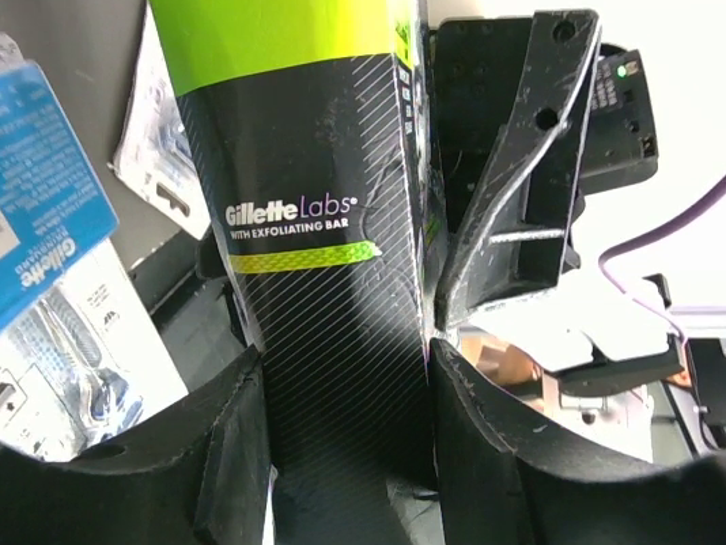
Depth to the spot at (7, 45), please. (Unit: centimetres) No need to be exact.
Approximately 20cm
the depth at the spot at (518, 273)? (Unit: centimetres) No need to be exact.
Approximately 20cm
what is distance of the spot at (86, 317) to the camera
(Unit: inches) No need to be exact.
Approximately 9in
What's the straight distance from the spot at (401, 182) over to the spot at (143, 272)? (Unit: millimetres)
Approximately 211mm
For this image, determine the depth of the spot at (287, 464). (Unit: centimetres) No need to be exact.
Approximately 13cm
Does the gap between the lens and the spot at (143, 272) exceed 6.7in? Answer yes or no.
Yes
